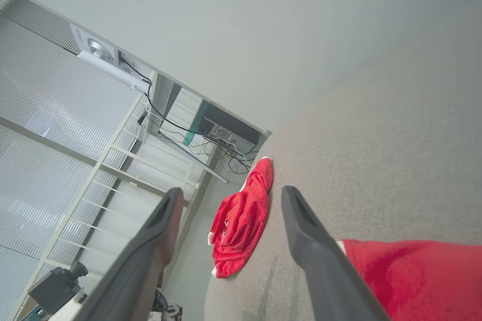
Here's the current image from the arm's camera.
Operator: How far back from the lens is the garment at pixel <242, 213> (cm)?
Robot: approximately 41.3 cm
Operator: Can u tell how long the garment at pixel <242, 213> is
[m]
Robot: approximately 0.241 m
